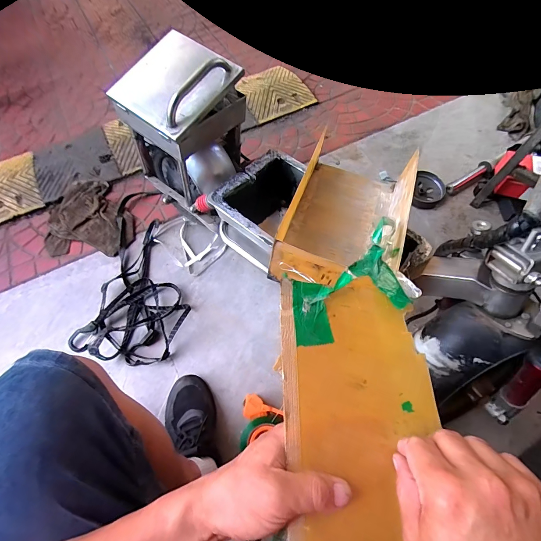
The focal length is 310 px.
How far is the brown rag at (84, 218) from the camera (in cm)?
92.4
